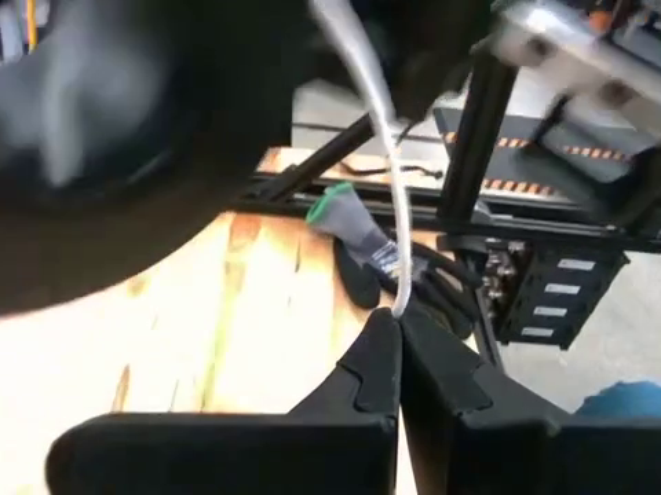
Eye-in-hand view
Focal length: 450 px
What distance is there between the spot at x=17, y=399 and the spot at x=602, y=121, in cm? About 40.4 cm.
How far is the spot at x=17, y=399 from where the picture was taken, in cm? About 33.6 cm.
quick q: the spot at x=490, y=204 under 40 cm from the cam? No.
